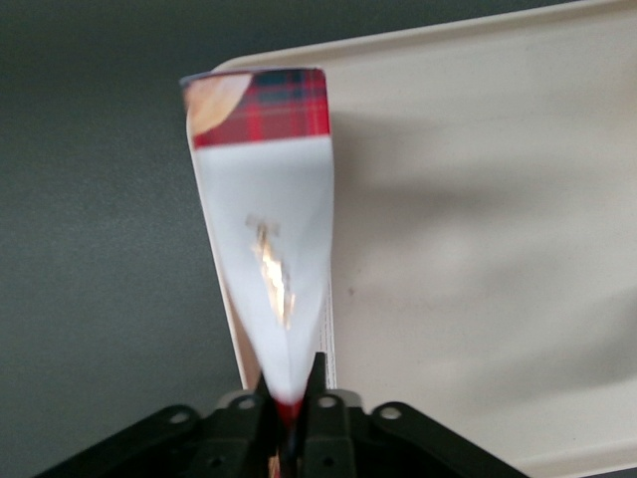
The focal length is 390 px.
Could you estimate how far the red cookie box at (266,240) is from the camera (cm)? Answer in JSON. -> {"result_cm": 11.8}
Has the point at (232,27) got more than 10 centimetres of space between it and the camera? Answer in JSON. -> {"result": true}
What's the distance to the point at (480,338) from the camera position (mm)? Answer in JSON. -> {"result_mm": 229}
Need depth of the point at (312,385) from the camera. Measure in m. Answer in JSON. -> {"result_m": 0.129}
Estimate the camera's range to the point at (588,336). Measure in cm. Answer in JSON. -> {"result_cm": 23.3}
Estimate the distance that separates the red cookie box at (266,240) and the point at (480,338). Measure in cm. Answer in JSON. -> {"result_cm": 16.8}
